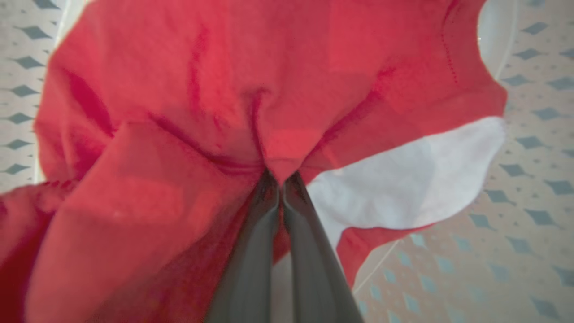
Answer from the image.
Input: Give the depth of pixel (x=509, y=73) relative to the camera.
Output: Depth: 92 millimeters.
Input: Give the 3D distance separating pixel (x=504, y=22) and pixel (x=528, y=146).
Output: It comes to 55 millimeters.
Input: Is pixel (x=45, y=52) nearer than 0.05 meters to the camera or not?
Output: No
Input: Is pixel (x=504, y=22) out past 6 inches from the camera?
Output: No
